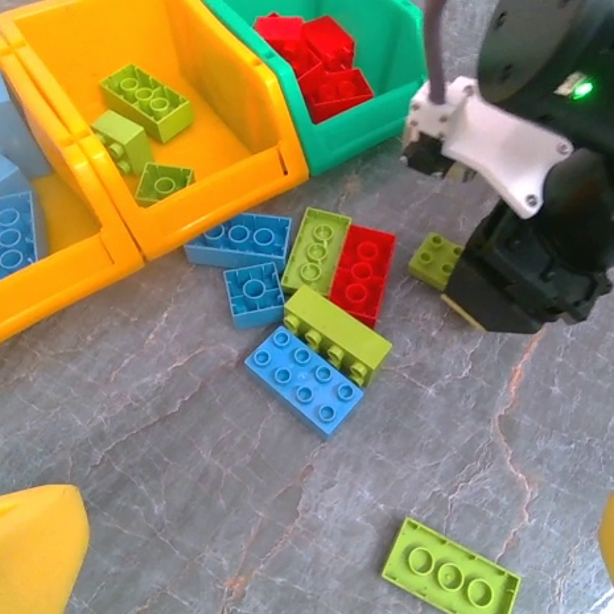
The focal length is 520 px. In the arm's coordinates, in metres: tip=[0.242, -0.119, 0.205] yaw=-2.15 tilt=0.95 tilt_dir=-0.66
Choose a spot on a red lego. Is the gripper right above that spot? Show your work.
Red lego: pixel (361, 277)
Where the gripper would land: (306, 565)
Offset right in the picture ~ 0.029 m
Offset up in the picture ~ 0.165 m
Picture right, in the arm's axes = (cos(yaw), sin(yaw)) = (cos(-2.15), sin(-2.15)) = (-0.547, -0.837)
Picture up, in the arm's axes = (-sin(yaw), cos(yaw)) = (0.837, -0.547)
Move = offset right * picture right + offset up * picture up = 0.029 * (-0.547, -0.837) + 0.165 * (0.837, -0.547) = (0.122, -0.115) m
New position = tip + move = (0.242, -0.119) + (0.122, -0.115) = (0.364, -0.234) m
Length of the move = sqrt(0.122**2 + (-0.115)**2) = 0.168 m
Lined up (within 0.02 m)? 0.168 >= 0.02, so no
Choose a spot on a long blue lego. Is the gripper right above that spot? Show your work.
Long blue lego: pixel (305, 382)
Where the gripper would land: (306, 565)
Offset right in the picture ~ -0.004 m
Offset up in the picture ~ 0.092 m
Picture right, in the arm's axes = (cos(yaw), sin(yaw)) = (cos(-2.15), sin(-2.15)) = (-0.547, -0.837)
Picture up, in the arm's axes = (-sin(yaw), cos(yaw)) = (0.837, -0.547)
Move = offset right * picture right + offset up * picture up = -0.004 * (-0.547, -0.837) + 0.092 * (0.837, -0.547) = (0.079, -0.047) m
New position = tip + move = (0.242, -0.119) + (0.079, -0.047) = (0.321, -0.166) m
Length of the move = sqrt(0.079**2 + (-0.047)**2) = 0.092 m
Lined up (within 0.02 m)? 0.092 >= 0.02, so no
